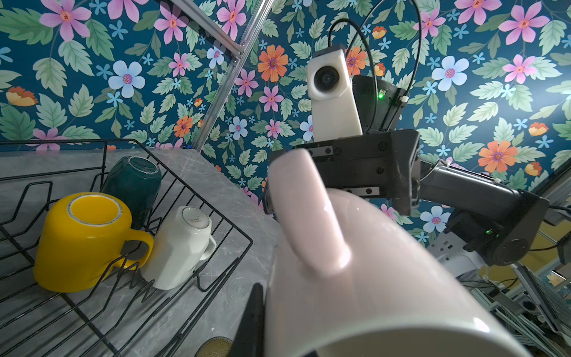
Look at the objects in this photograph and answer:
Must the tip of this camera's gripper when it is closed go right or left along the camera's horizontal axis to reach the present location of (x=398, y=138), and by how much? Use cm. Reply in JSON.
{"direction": "right", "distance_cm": 10.2}

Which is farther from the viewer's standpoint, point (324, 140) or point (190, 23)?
point (190, 23)

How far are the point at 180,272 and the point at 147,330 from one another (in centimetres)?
8.0

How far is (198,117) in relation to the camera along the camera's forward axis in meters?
0.79

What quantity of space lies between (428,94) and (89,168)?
948mm

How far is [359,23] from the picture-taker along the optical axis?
657 millimetres

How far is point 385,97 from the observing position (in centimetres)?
25.8

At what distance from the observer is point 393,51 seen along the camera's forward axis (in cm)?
63.8

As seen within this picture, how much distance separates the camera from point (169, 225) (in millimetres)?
294

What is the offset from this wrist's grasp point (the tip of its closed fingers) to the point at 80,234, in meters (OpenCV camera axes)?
(-0.218, 0.007, 0.126)

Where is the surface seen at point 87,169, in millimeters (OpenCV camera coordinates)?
(-391, -21, 413)

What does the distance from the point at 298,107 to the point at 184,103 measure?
0.41 m

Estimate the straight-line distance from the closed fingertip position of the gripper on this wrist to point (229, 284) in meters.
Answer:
0.39

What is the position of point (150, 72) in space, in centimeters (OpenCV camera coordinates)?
(-33.1, -26.6, 52.4)

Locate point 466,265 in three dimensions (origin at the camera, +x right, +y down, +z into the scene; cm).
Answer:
(33.7, 14.1, 35.1)

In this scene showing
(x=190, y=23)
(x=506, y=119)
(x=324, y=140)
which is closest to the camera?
(x=324, y=140)

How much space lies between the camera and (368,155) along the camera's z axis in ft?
0.61

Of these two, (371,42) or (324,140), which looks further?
(371,42)

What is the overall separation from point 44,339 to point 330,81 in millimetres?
406

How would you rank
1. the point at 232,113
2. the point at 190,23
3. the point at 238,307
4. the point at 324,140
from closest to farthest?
1. the point at 324,140
2. the point at 238,307
3. the point at 190,23
4. the point at 232,113

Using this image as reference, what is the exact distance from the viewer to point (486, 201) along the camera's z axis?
0.31 metres

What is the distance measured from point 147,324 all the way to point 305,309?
35.3 centimetres

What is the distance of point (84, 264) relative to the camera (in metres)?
0.24

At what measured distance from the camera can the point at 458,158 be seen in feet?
2.06

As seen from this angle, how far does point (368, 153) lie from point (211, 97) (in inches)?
28.91

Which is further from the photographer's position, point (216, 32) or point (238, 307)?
point (216, 32)

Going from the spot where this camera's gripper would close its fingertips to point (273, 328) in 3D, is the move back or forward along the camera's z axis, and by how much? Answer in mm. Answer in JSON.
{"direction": "back", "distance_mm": 35}
